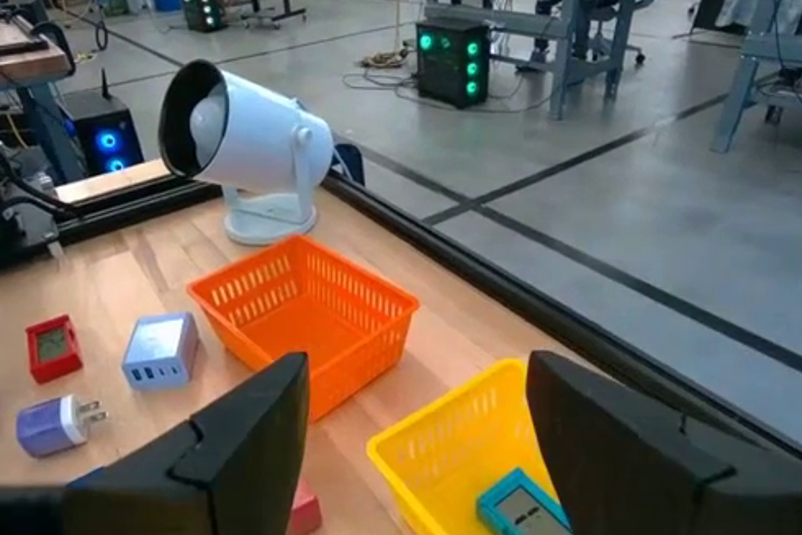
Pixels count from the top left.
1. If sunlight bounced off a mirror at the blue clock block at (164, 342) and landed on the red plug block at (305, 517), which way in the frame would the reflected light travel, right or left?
Right
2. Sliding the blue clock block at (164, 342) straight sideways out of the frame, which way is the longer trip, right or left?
Right
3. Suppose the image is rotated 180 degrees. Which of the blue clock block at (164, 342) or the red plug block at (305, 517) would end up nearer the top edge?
The red plug block
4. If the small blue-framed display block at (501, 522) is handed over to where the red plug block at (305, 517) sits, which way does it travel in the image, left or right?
Left
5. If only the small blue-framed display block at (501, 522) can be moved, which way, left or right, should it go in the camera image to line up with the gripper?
Left
